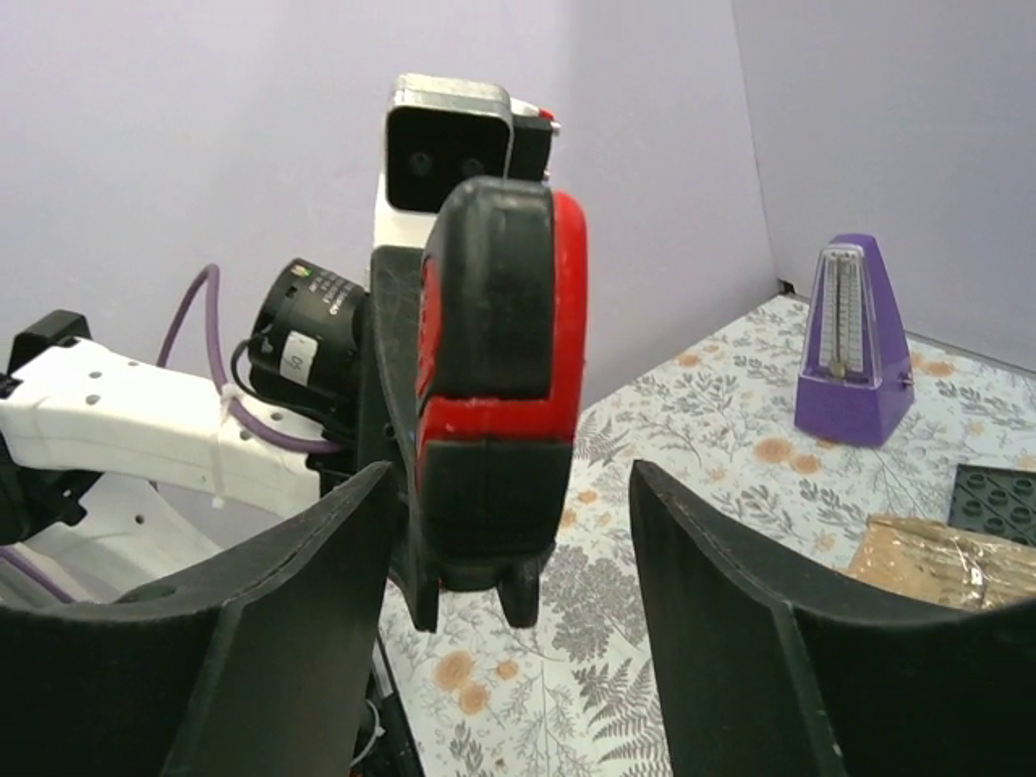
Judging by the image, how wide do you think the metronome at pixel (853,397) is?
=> 4.1 inches.
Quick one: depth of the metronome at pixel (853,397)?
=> 24.7 inches.
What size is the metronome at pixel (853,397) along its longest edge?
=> 7.6 inches.
